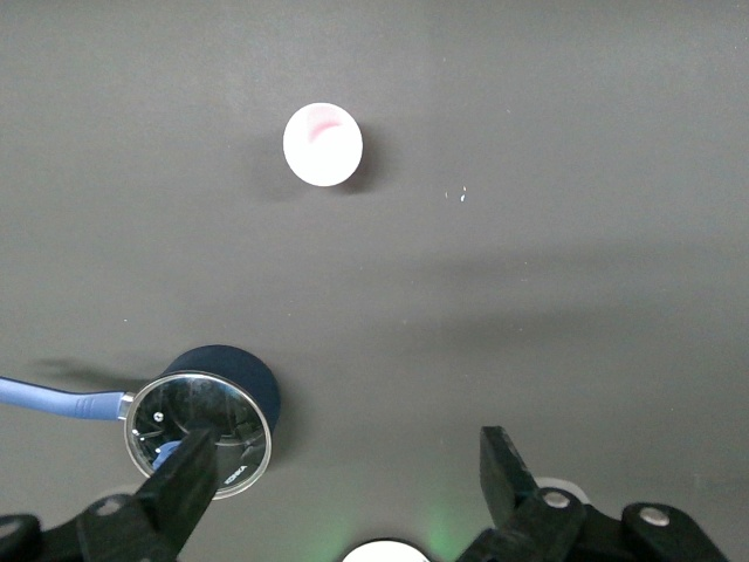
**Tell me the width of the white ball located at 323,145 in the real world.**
Approximately 7.5cm.

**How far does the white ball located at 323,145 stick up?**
Approximately 8.1cm.

